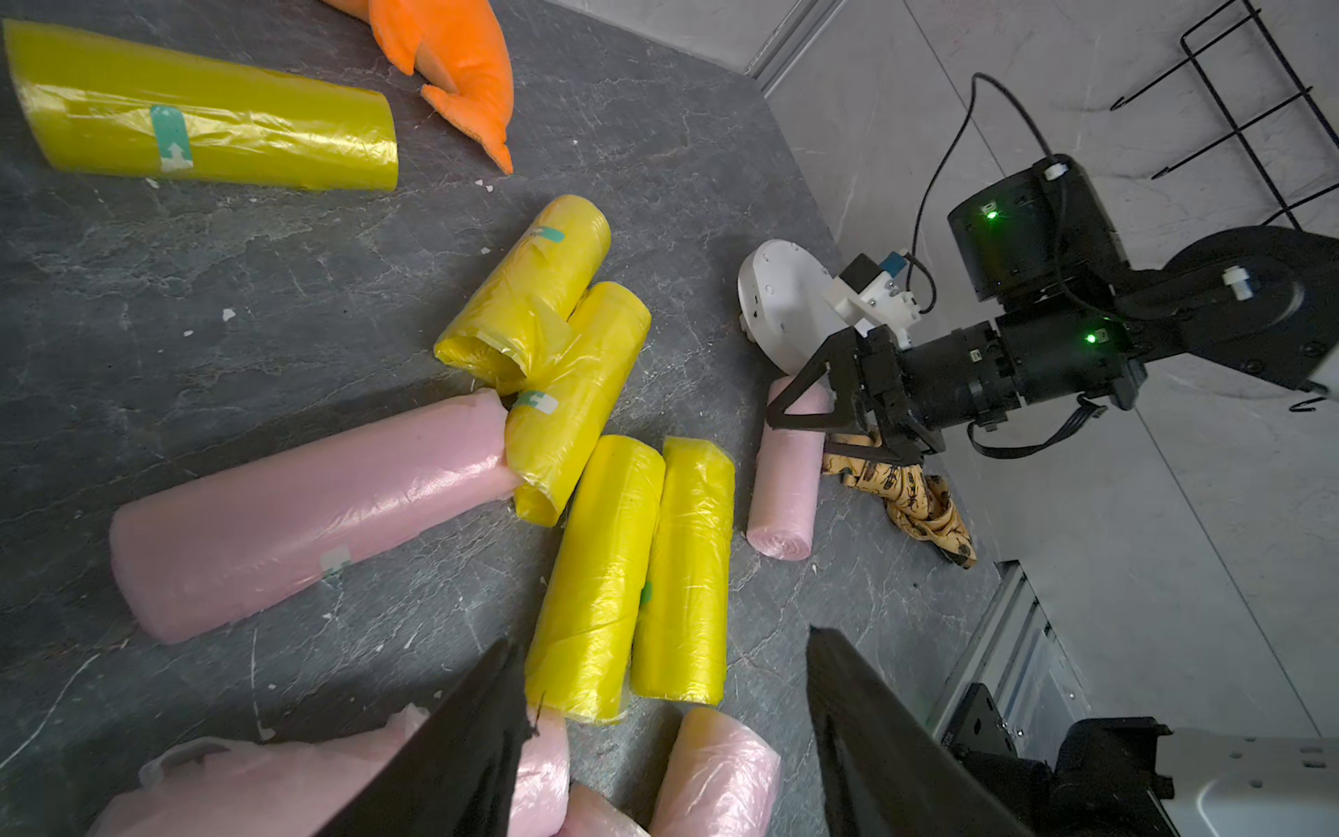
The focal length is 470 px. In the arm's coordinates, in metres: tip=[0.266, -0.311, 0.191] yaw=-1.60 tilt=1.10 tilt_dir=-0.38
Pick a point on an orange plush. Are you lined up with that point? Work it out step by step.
Orange plush: at (439, 36)
Going straight down, the gripper lands at: (458, 679)
Error right in the picture ~ -0.097 m
Error up in the picture ~ 0.338 m
Picture right, in the arm's axes = (cos(yaw), sin(yaw)) = (cos(-1.60), sin(-1.60)) = (-0.029, -1.000)
Picture up, in the arm's axes = (-sin(yaw), cos(yaw)) = (1.000, -0.029)
Move = error right * picture right + error up * picture up = -0.097 * (-0.029, -1.000) + 0.338 * (1.000, -0.029) = (0.341, 0.087) m
New position = tip + move = (0.266, -0.311) + (0.341, 0.087) = (0.607, -0.224) m
Distance to move = sqrt(0.341**2 + 0.087**2) = 0.352 m
Lined up (within 0.02 m)? 0.352 >= 0.02, so no
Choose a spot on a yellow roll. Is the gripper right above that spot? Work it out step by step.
Yellow roll: at (127, 109)
Going straight down, the gripper lands at: (458, 679)
Error right in the picture ~ -0.183 m
Error up in the picture ~ 0.190 m
Picture right, in the arm's axes = (cos(yaw), sin(yaw)) = (cos(-1.60), sin(-1.60)) = (-0.029, -1.000)
Picture up, in the arm's axes = (-sin(yaw), cos(yaw)) = (1.000, -0.029)
Move = error right * picture right + error up * picture up = -0.183 * (-0.029, -1.000) + 0.190 * (1.000, -0.029) = (0.195, 0.177) m
New position = tip + move = (0.266, -0.311) + (0.195, 0.177) = (0.461, -0.134) m
Distance to move = sqrt(0.195**2 + 0.177**2) = 0.263 m
Lined up (within 0.02 m)? 0.263 >= 0.02, so no
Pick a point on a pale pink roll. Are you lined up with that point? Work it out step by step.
Pale pink roll: at (220, 545)
Going straight down, the gripper lands at: (458, 679)
Error right in the picture ~ -0.095 m
Error up in the picture ~ 0.036 m
Picture right, in the arm's axes = (cos(yaw), sin(yaw)) = (cos(-1.60), sin(-1.60)) = (-0.029, -1.000)
Picture up, in the arm's axes = (-sin(yaw), cos(yaw)) = (1.000, -0.029)
Move = error right * picture right + error up * picture up = -0.095 * (-0.029, -1.000) + 0.036 * (1.000, -0.029) = (0.039, 0.094) m
New position = tip + move = (0.266, -0.311) + (0.039, 0.094) = (0.305, -0.217) m
Distance to move = sqrt(0.039**2 + 0.094**2) = 0.102 m
Lined up (within 0.02 m)? 0.102 >= 0.02, so no
